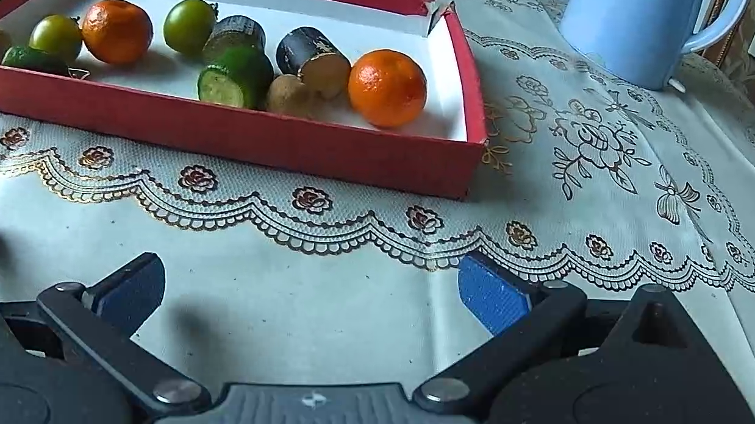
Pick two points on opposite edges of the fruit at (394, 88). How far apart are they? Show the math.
True size ≈ 4.2 cm
Opposite edges: (347, 88), (426, 88)
Size in pixels = 426 - 347 = 79 px
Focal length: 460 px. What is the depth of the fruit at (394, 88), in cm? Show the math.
Distance from the camera = focal length × true size / size in pixels = 460 × 4.2 / 79 = 24.5 cm
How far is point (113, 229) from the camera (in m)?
0.17
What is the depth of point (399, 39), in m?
0.34
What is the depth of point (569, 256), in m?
0.20
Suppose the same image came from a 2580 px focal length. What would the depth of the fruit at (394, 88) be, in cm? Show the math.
Distance from the camera = focal length × true size / size in pixels = 2580 × 4.2 / 79 = 137.2 cm
